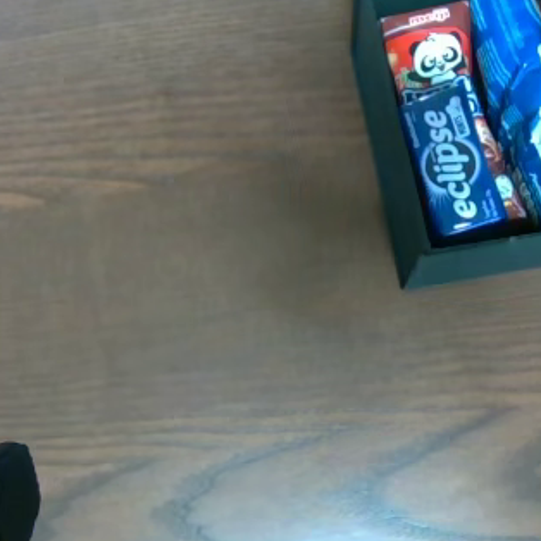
**How much jaw opening does the blue mint packet near (466, 207) require? In cm, please.**
3.5

**What is the distance between the camera and the blue mint packet near (466, 207)? In cm, please.**
29.6

